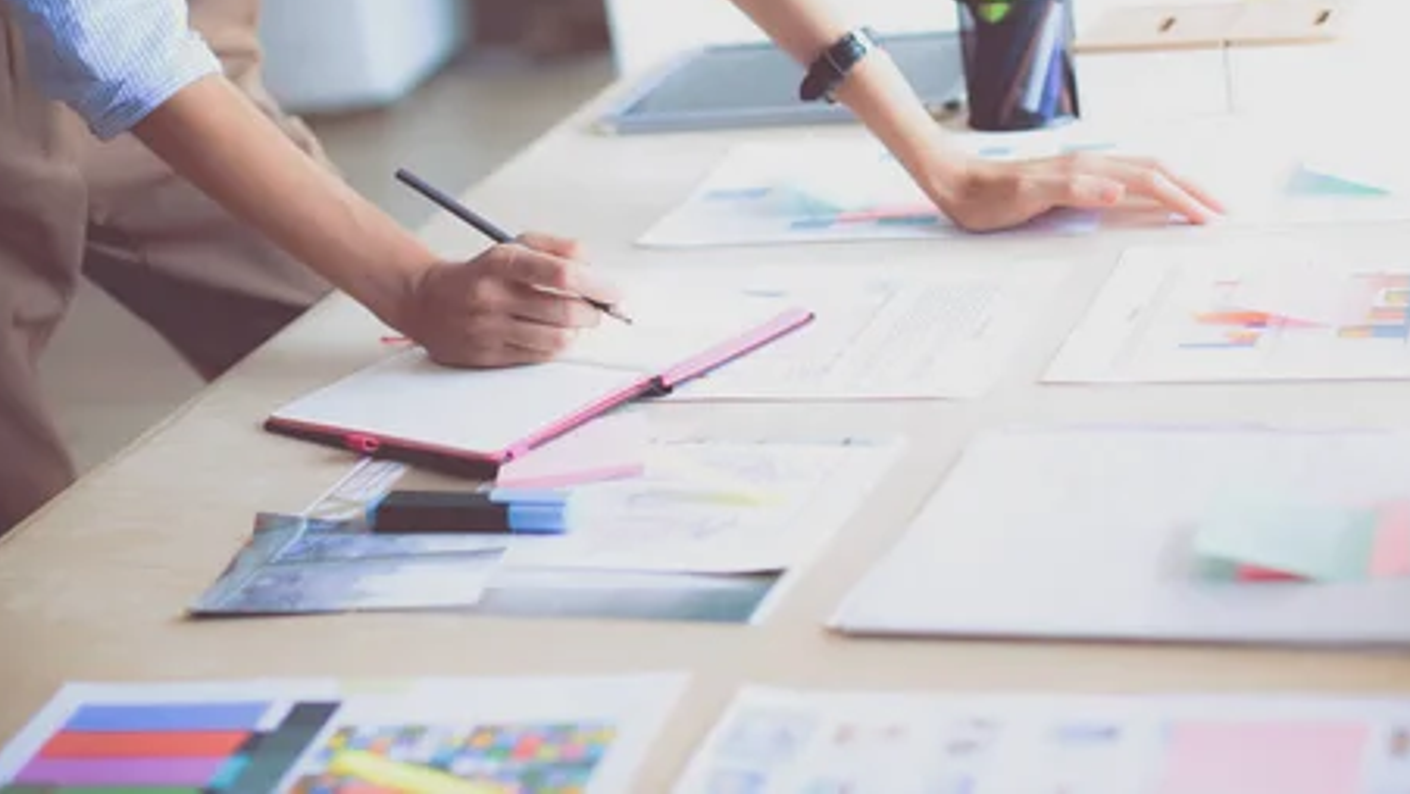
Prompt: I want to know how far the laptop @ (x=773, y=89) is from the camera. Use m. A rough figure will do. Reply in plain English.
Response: 2.6 meters from the camera.

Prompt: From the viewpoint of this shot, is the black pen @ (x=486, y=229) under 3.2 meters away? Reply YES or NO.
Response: YES

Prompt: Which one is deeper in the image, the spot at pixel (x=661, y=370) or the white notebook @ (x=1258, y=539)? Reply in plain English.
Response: I'd go with the spot at pixel (x=661, y=370).

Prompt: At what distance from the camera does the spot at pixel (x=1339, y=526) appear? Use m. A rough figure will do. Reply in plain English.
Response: Depth: 1.7 meters.

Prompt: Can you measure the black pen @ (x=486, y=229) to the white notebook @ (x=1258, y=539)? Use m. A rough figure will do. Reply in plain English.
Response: Best guess: 0.7 meters.

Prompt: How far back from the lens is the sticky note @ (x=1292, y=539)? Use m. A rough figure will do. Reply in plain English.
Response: It's 1.7 meters away.

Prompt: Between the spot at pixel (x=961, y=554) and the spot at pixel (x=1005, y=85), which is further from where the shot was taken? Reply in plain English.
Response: The spot at pixel (x=1005, y=85) lies farther out.

